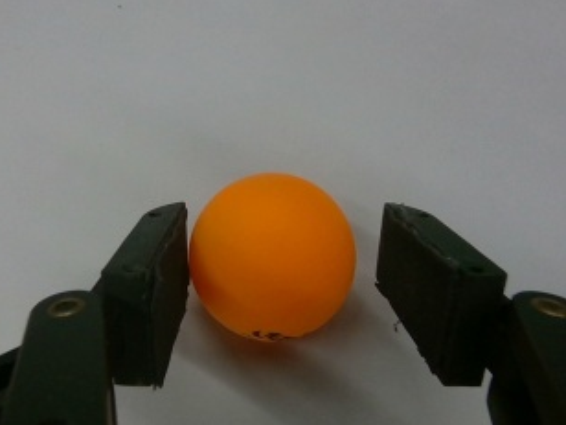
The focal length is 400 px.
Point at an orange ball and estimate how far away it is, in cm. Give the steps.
Pixel: (271, 254)
Opposite edges: (272, 173), (272, 339)
Size in pixels = 339 − 173 = 166 px
True size ≈ 3.6 cm
Distance = focal length × true size ÷ size in pixels = 400 × 3.6 ÷ 166 = 8.7 cm
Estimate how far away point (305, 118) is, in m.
0.143
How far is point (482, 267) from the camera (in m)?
0.067
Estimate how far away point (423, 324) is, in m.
0.077
